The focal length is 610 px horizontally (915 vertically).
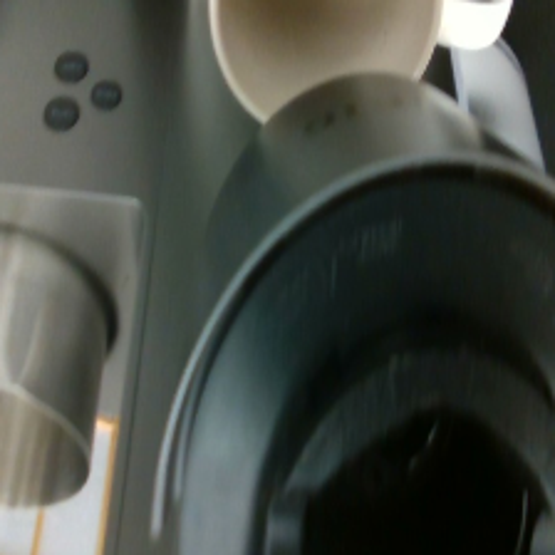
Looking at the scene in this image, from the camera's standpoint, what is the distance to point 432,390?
0.359 ft

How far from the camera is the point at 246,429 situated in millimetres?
115

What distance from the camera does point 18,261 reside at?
0.955 feet

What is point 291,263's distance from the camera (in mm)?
110

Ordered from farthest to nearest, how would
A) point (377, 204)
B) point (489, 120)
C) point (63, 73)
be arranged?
1. point (489, 120)
2. point (63, 73)
3. point (377, 204)

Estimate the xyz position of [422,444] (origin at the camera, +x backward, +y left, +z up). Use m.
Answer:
(-0.155, -0.035, -0.028)

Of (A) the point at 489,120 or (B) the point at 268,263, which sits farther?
(A) the point at 489,120

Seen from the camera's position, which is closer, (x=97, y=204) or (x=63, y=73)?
(x=97, y=204)

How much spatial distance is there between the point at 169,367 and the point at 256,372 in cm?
13.8

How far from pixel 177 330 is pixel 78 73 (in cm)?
11.6

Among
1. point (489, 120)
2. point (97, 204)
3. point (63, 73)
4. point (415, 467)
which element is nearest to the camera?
point (415, 467)

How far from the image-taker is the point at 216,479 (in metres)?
0.116

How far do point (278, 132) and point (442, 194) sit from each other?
0.056 meters

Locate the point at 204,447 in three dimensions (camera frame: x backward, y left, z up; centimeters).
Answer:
(-11.6, 1.6, -2.1)

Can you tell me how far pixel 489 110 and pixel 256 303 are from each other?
0.941 feet

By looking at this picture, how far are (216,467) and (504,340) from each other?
0.056 metres

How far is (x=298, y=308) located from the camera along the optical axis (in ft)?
0.364

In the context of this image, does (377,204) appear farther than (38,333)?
No

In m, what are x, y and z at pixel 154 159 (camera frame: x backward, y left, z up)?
(-0.288, 0.062, 0.037)

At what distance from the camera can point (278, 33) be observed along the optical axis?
30.6 centimetres

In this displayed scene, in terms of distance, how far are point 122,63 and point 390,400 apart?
0.802ft

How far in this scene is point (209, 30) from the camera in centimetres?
33.0

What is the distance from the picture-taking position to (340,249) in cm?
10.9
